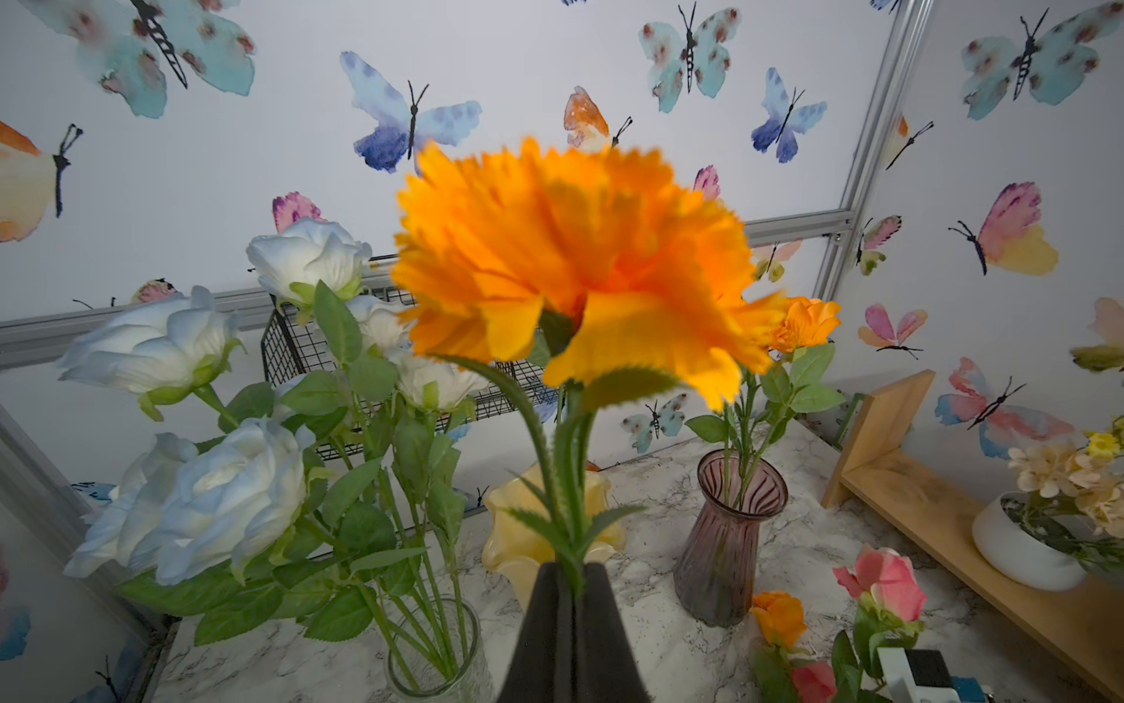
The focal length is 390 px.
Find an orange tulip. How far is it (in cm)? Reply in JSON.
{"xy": [778, 611], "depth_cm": 49.4}
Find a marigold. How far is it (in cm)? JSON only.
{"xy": [814, 316], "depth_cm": 43.6}
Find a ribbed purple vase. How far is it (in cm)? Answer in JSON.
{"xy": [716, 567], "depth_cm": 47.8}
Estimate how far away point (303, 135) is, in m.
0.394
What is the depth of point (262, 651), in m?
0.502
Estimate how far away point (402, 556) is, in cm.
28.4
